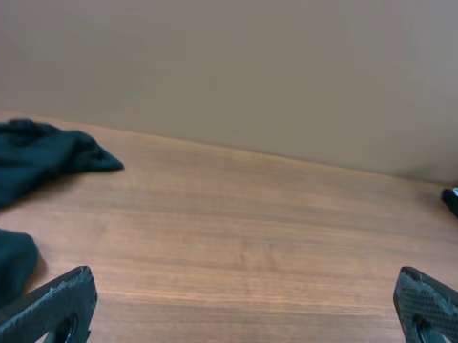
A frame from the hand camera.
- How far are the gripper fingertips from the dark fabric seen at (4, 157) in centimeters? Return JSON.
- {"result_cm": 39.2}
